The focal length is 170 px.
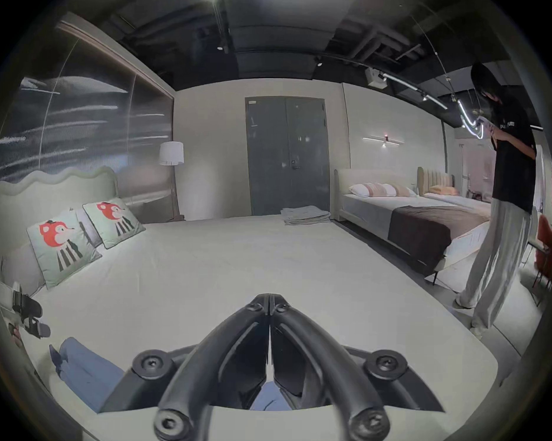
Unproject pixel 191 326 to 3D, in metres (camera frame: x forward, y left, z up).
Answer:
(0.295, 0.191, -0.239)

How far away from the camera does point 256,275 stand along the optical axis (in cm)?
51.3

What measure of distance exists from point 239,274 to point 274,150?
260.4 centimetres

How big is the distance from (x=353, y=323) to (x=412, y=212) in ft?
5.12

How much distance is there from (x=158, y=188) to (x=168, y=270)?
2.21m

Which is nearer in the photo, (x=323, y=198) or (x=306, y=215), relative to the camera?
(x=306, y=215)

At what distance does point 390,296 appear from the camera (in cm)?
35.0

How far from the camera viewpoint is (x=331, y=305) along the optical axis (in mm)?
362

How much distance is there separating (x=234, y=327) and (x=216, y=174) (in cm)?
295.5

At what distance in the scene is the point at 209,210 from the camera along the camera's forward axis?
2.84 metres

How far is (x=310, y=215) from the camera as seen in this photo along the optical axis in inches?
42.48

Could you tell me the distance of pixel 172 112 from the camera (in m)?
2.34

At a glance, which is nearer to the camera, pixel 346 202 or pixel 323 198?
pixel 346 202

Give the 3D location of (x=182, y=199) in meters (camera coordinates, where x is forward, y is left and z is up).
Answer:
(2.735, 1.714, 0.385)

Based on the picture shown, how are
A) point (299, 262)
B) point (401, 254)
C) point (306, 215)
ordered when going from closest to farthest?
point (299, 262), point (306, 215), point (401, 254)

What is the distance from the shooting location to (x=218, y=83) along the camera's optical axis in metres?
2.29

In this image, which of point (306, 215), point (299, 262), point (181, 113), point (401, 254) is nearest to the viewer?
point (299, 262)

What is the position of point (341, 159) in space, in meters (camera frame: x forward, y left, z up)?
(2.841, -1.231, 1.147)

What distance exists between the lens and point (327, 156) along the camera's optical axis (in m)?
2.81

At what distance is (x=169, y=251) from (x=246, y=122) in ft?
8.62

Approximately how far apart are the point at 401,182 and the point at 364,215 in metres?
1.71

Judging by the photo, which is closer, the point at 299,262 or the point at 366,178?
the point at 299,262

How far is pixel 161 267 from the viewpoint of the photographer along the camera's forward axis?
54.3 centimetres
